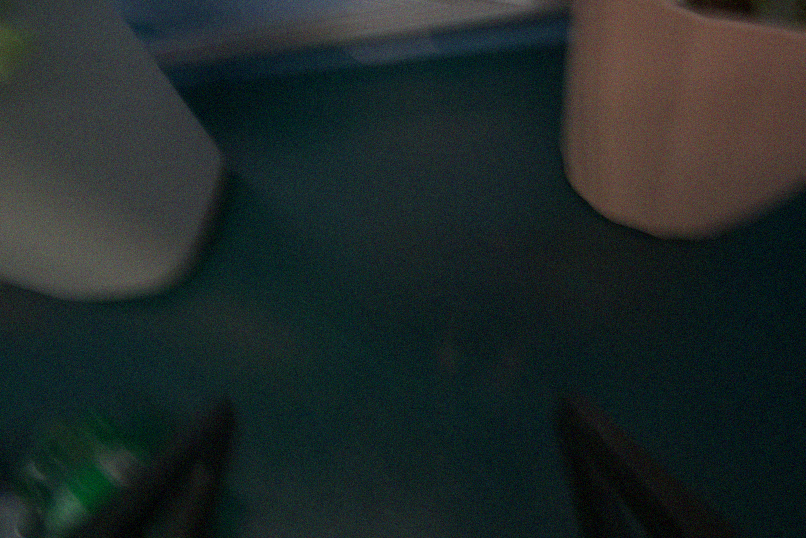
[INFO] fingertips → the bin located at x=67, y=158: 29.7 centimeters
